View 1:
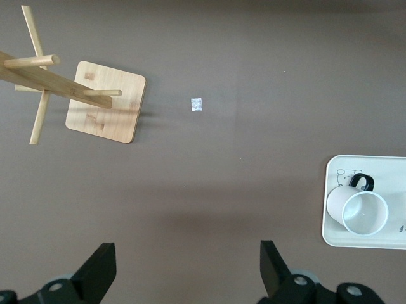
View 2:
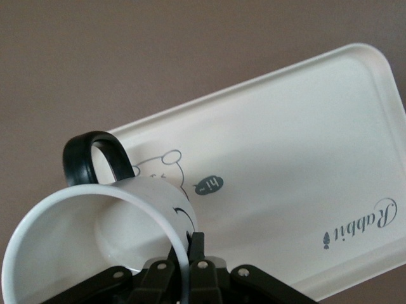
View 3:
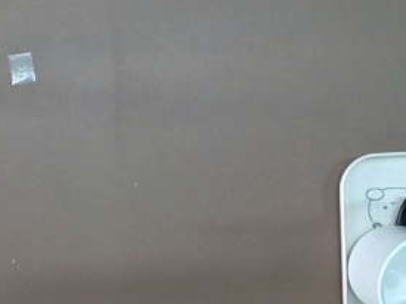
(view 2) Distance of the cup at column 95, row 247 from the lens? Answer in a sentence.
Seen from the camera, the cup at column 95, row 247 lies at a depth of 16.9 cm.
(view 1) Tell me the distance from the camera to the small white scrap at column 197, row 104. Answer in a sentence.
From the look of it, the small white scrap at column 197, row 104 is 57.1 cm from the camera.
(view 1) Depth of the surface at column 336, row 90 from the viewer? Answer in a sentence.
The surface at column 336, row 90 sits 56.5 cm from the camera.
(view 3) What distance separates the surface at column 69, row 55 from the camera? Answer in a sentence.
The surface at column 69, row 55 lies at roughly 56.0 cm from the camera.
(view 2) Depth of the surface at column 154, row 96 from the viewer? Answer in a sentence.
Measured from the camera, the surface at column 154, row 96 is 23.4 cm away.
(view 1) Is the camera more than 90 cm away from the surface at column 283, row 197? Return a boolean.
False
